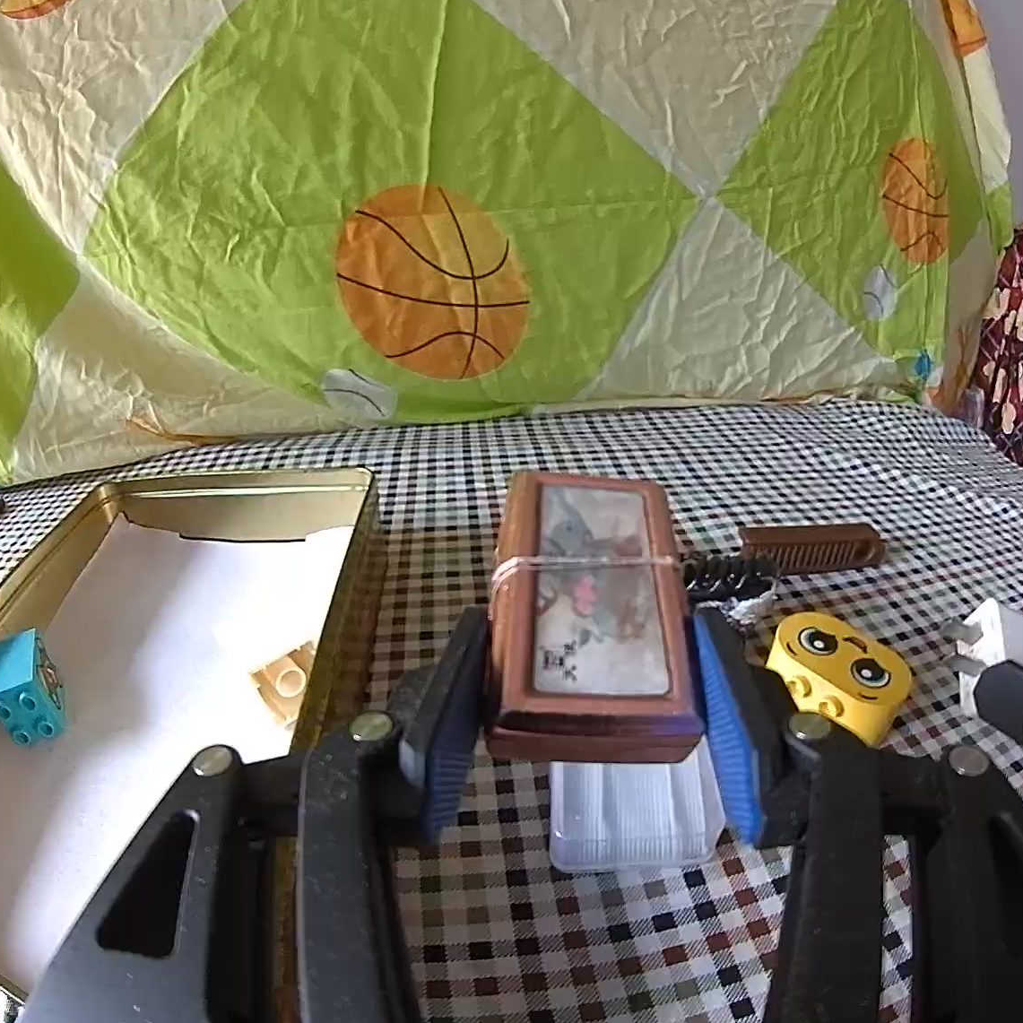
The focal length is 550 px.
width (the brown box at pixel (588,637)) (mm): 40
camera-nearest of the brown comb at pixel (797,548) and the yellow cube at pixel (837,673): yellow cube
